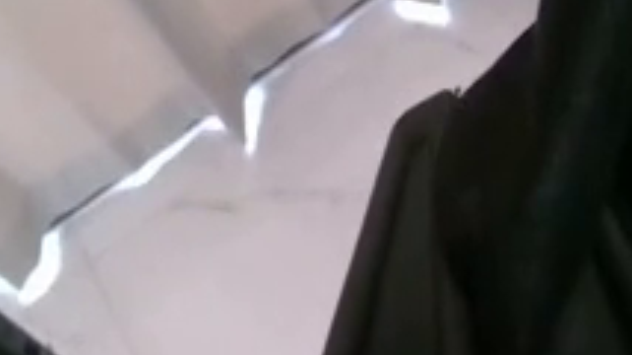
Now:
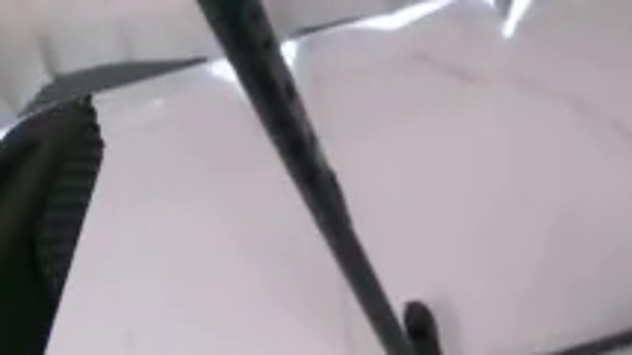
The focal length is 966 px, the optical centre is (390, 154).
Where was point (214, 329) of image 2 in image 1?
out of view
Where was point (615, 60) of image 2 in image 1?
[352, 141]
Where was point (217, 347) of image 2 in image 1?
out of view
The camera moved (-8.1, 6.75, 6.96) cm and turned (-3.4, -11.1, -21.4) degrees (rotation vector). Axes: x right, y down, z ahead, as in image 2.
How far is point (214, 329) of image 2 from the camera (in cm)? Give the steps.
Same point in image 1: out of view, so can't triangulate
Depth by eye ≈ 131.2 cm
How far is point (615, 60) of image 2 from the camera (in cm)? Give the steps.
Same point in image 1: (352, 141)
Lens distortion: small
Corrected for the turn = (352, 141) rotated by (3.4, 11.1, 21.4) degrees = (554, 106)
Shift in x = 554 - 615 = -61 px
Pixels from centre = 554 - 390 = 164 px
Depth = (focal length · move right - pixels from centre · move ahead) / shift = (966 · (-8.1) - 164 · 6.96) / (-61) = (-7824.6 - 1141.44) / (-61) = -8966.04 / (-61) = 147.0 cm
